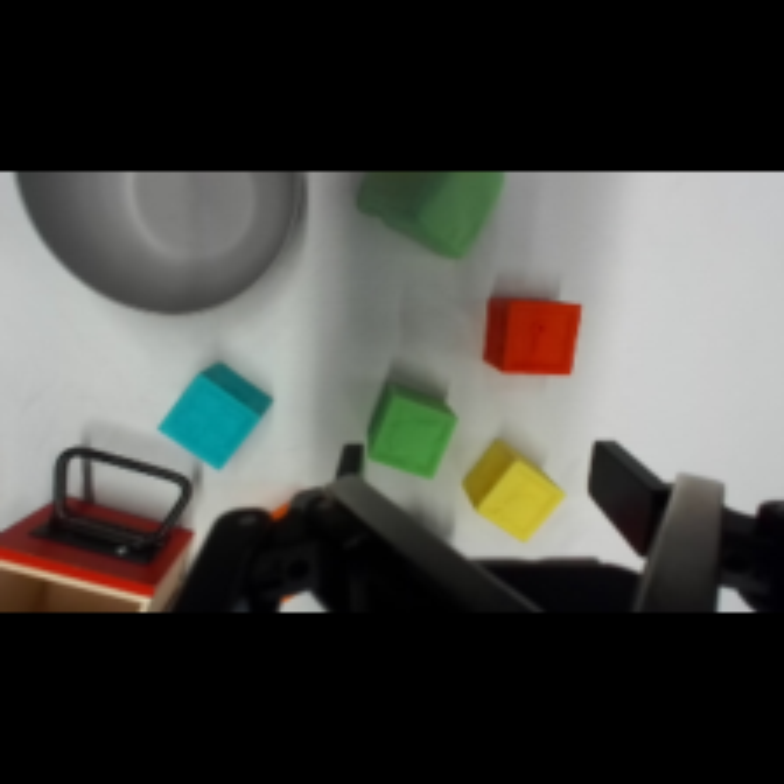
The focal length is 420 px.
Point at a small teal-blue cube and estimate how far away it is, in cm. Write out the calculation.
Pixel: (215, 414)
Edge pixels: (186, 393), (246, 436)
Apparent size = √((246 − 186)² + (436 − 393)²) = 74 px
Physical size ≈ 5.4 cm
Distance from the camera = focal length × physical size ÷ apparent size = 420 × 5.4 ÷ 74 = 30.6 cm
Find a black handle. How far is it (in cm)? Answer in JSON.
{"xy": [110, 498], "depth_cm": 38.1}
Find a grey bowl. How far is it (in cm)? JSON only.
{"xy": [166, 236], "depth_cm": 33.4}
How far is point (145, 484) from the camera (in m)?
0.381
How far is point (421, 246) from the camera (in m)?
0.354
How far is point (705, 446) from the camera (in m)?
0.421
